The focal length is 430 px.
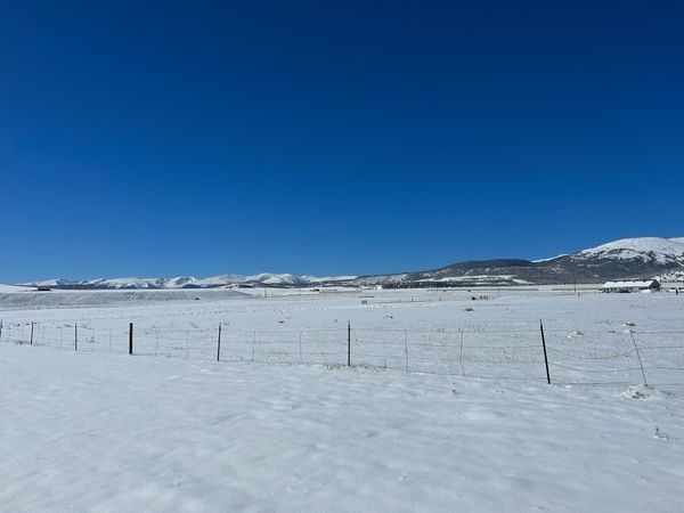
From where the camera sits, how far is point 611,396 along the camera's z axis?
1141cm

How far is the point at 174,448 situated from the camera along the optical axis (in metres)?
7.85

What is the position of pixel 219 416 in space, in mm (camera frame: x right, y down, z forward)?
(-2832, 3701, 10000)

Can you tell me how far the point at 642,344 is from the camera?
71.6ft

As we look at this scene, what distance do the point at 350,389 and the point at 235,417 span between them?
4.07m

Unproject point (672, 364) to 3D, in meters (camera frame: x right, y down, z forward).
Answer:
(12.86, 4.20, 16.86)

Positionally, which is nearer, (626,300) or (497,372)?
(497,372)

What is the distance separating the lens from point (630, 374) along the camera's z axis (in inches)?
601

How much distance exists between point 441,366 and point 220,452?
1162cm

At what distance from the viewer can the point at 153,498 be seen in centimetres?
578

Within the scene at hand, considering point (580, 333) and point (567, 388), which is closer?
point (567, 388)

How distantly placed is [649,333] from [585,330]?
3664mm

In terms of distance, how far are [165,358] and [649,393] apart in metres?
19.2

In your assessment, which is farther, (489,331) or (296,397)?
(489,331)

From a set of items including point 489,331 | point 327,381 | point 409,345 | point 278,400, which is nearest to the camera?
point 278,400

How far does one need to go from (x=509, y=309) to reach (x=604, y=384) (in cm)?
4155

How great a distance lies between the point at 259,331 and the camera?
3462 cm

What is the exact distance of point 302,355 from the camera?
2225 cm

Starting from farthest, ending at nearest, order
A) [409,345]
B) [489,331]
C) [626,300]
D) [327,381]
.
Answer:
[626,300] > [489,331] > [409,345] > [327,381]

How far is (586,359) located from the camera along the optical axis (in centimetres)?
1836

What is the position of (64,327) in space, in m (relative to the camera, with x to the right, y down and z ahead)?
(-27.06, 6.95, 42.19)

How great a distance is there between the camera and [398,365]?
59.5ft

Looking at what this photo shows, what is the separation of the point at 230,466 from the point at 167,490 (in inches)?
42.1
